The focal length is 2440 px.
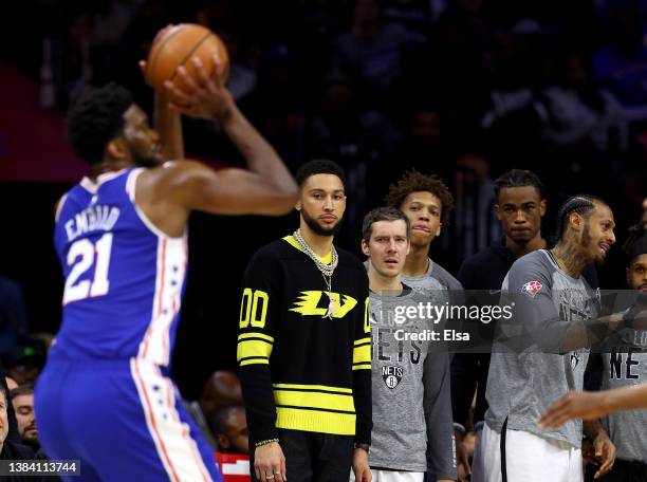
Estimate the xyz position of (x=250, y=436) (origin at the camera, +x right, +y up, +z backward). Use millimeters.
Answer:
(-332, -882, -11047)

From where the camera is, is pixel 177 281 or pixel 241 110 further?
pixel 241 110

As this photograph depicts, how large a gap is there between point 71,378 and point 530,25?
16.1m

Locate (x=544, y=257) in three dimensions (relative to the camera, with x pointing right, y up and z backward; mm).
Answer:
(1110, -82, -12242)

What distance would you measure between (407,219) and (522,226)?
0.96 metres

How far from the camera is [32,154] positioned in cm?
1944

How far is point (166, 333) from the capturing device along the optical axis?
8.68m

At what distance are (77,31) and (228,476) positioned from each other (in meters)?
8.50

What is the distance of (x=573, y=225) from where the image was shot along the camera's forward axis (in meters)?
12.3

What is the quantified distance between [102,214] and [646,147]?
13673 mm

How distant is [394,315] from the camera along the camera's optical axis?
492 inches

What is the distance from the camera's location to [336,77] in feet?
69.4

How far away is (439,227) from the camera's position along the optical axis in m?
13.3

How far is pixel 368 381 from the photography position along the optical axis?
38.2 feet

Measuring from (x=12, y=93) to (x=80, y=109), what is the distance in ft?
36.4

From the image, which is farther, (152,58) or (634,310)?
(634,310)

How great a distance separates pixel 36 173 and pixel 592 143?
4.92m

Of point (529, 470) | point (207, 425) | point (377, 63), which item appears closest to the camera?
point (529, 470)

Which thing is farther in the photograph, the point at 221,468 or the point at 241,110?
the point at 241,110

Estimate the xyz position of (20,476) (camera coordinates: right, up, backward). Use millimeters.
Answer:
(-1522, -1182, -12273)

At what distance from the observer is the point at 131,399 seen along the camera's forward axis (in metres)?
8.38

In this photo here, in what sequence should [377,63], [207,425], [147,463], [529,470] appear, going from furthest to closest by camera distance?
[377,63] > [207,425] > [529,470] > [147,463]

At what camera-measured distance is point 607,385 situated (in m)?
12.7
